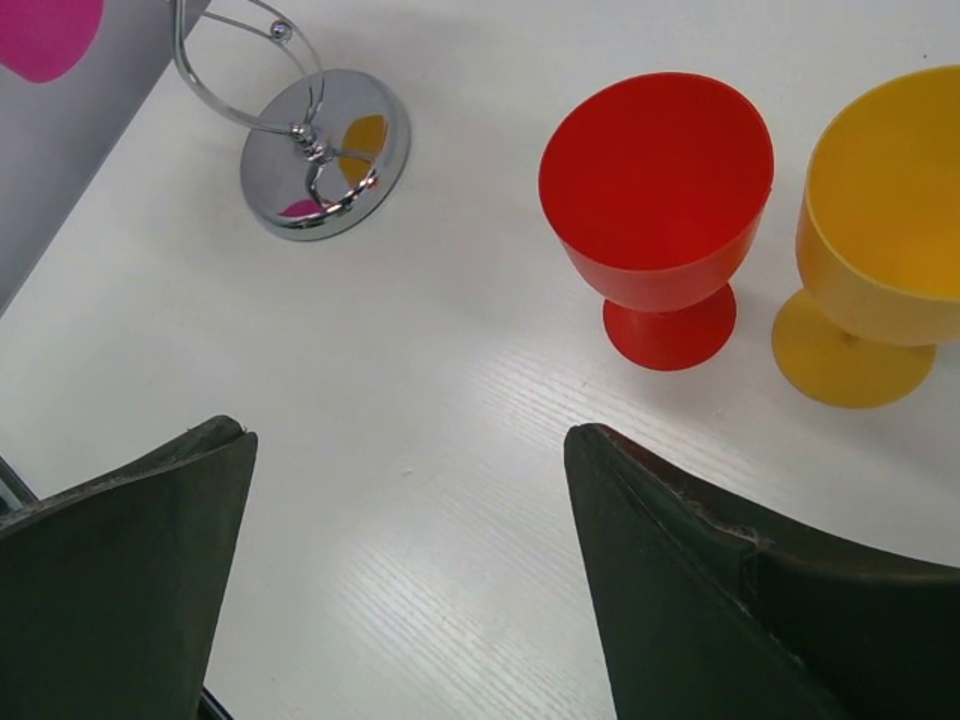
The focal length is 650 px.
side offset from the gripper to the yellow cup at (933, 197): Right: 199 millimetres.
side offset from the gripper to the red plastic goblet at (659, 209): Right: 107 millimetres.
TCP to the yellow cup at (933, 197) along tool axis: 122 millimetres.
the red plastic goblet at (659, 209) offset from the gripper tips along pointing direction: 147 millimetres.
